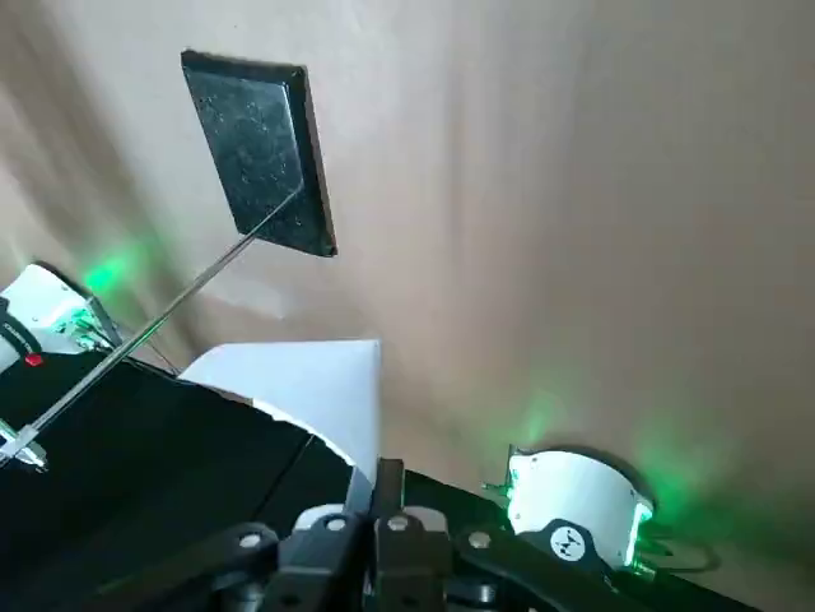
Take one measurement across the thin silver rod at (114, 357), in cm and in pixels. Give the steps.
Physical span ≈ 27.6 cm
Endpoints: (35, 429), (258, 231)
Span in the image = √((258 − 35)² + (429 − 231)²) = 298 px
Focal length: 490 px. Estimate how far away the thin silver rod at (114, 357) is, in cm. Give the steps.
Distance from the camera = focal length × physical span ÷ span in the image = 490 × 27.6 ÷ 298 = 45.4 cm
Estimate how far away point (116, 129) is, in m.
0.588
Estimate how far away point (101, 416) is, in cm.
105.2
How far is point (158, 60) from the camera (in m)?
0.486
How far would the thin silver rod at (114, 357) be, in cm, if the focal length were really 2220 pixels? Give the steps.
Distance from the camera = focal length × physical span ÷ span in the image = 2220 × 27.6 ÷ 298 = 205.6 cm
